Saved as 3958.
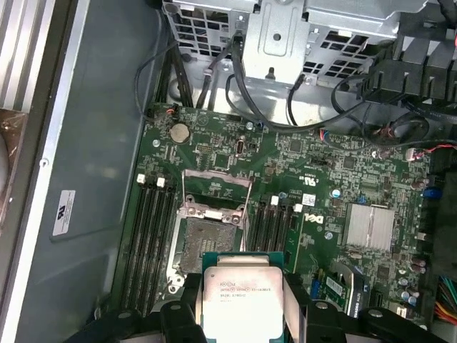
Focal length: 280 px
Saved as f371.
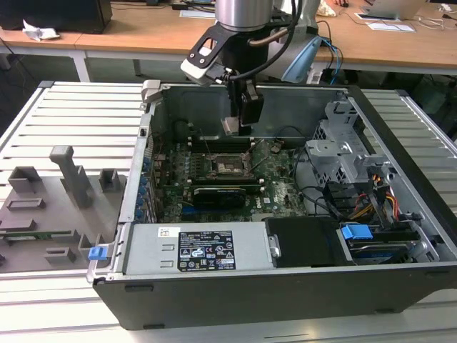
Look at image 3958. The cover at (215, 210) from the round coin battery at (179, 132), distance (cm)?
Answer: 9.0
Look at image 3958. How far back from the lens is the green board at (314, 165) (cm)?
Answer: 29.7
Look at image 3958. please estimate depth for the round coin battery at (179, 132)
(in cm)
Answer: 29.6
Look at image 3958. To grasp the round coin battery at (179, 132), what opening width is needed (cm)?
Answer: 2.2
